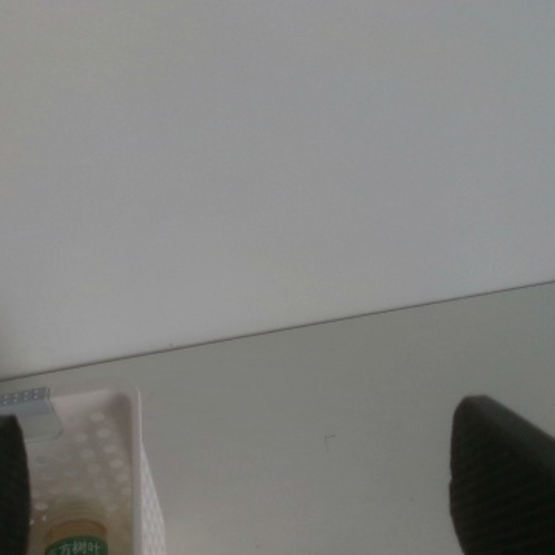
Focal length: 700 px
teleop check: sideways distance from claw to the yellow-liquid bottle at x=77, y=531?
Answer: left by 101 mm
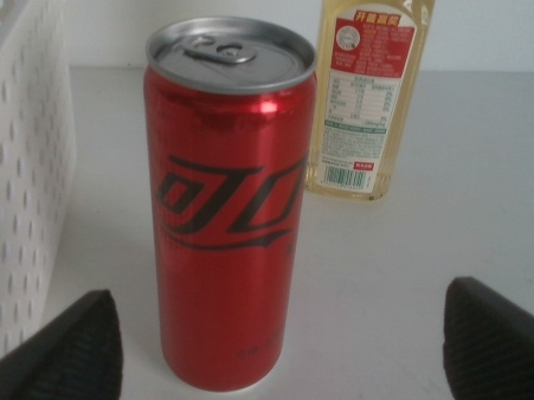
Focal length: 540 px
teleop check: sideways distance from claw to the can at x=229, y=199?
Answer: left by 15 mm
